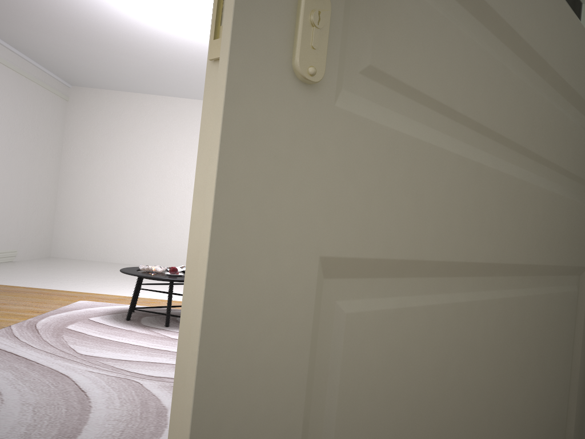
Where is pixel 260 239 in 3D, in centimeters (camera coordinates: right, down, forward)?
(-4, 1, 36)

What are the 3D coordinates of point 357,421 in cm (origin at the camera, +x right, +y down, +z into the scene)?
(4, 19, 48)

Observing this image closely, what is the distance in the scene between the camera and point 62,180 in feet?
31.0

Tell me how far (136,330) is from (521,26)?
4050 mm

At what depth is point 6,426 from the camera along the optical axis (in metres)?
2.18

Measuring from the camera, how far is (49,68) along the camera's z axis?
839 centimetres

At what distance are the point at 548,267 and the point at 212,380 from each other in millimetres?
712

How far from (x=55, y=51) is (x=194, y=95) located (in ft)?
8.11

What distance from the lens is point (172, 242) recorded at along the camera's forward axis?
9.52 meters

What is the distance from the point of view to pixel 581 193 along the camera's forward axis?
3.37ft

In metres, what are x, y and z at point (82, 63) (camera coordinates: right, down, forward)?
(-3.61, -2.45, 7.93)

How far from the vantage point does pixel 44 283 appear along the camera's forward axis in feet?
20.4

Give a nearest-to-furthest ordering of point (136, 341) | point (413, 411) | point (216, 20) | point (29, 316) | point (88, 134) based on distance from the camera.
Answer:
point (216, 20) → point (413, 411) → point (136, 341) → point (29, 316) → point (88, 134)

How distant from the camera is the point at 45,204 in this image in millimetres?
9023

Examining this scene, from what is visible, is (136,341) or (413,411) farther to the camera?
(136,341)

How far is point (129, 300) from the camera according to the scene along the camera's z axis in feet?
18.3

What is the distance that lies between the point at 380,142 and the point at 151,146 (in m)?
9.66

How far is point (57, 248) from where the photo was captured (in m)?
9.42

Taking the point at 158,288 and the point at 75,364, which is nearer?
the point at 75,364

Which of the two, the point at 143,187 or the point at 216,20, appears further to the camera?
the point at 143,187

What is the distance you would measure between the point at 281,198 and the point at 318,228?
5cm

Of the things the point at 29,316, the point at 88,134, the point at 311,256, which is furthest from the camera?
the point at 88,134

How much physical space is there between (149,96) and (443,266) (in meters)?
9.81
